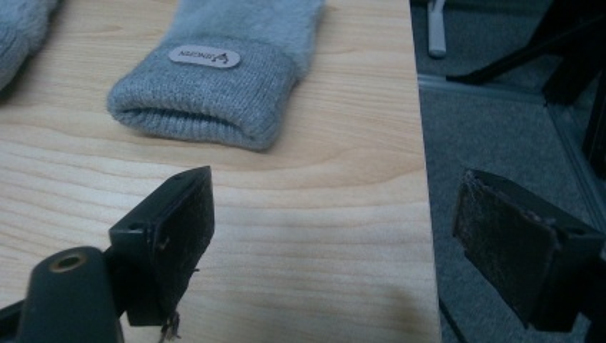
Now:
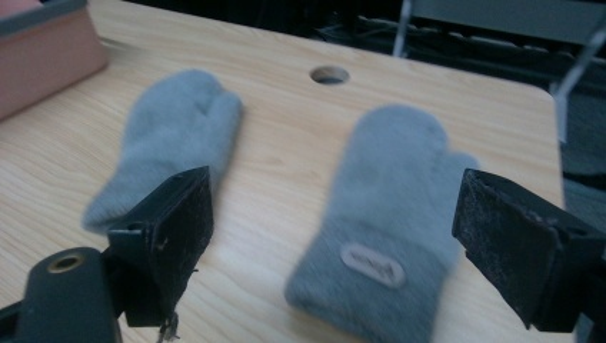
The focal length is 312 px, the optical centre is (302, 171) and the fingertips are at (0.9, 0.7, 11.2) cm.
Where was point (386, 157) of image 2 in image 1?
out of view
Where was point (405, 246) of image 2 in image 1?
[243, 41]
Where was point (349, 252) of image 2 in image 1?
[179, 52]
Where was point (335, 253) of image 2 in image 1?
[162, 57]
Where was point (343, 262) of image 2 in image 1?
[171, 60]
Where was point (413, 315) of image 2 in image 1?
[251, 87]
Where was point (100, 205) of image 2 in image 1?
out of view
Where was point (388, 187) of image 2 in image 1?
[225, 1]
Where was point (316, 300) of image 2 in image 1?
[140, 97]
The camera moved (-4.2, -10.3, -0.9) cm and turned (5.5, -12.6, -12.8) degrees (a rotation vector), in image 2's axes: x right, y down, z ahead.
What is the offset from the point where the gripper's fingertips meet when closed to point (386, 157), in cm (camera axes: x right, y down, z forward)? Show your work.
Match in image 1: out of view, so can't triangulate
Depth ~ 24.1 cm
Right of the camera = (x - centre x) * depth / focal length = (386 - 302) * 24.1 / 312 = 6.5 cm
Down from the camera = (y - centre y) * depth / focal length = (157 - 171) * 24.1 / 312 = -1.1 cm
From the fingertips = (right, down, depth) - fingertips = (6.5, -1.1, 24.1) - (0.9, 0.7, 11.2) = (5.6, -1.8, 12.9) cm
If I closed now, would that point be between the fingertips? no
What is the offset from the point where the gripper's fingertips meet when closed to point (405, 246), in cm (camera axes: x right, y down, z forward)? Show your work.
Match in image 1: (243, 41)
Lens distortion: small
Corrected for the turn = (243, 41) rotated by (-5.5, 12.6, 12.8) degrees = (338, 74)
Disparity in y = 74 - 246 = -172 px
Pixels from centre = 74 - 171 = -97 px
Depth = (focal length * move down - pixels from centre * move ahead) / disparity = (312 * (-10.3) - (-97) * (-0.9)) / (-172) = (-3213.6 - 87.3) / (-172) = -3300.9 / (-172) = 19.2 cm
Right of the camera = (x - centre x) * depth / focal length = (405 - 302) * 19.2 / 312 = 6.3 cm
Down from the camera = (y - centre y) * depth / focal length = (246 - 171) * 19.2 / 312 = 4.6 cm
From the fingertips = (right, down, depth) - fingertips = (6.3, 4.6, 19.2) - (0.9, 0.7, 11.2) = (5.4, 3.9, 8.0) cm
If I closed now, would that point be between the fingertips? no
